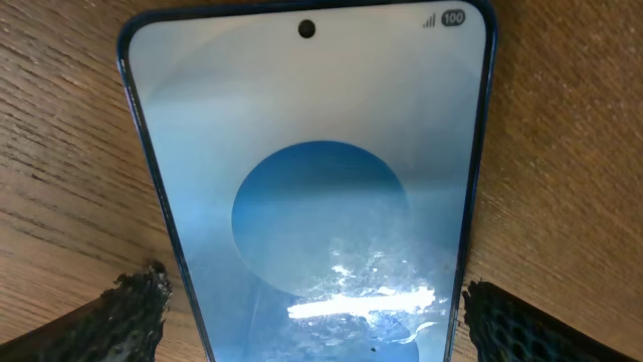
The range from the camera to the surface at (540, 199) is 9 cm.
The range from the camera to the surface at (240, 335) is 10 cm.
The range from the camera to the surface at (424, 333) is 10 cm.
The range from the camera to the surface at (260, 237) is 9 cm.
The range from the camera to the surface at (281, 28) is 7 cm.
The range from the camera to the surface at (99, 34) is 7 cm.
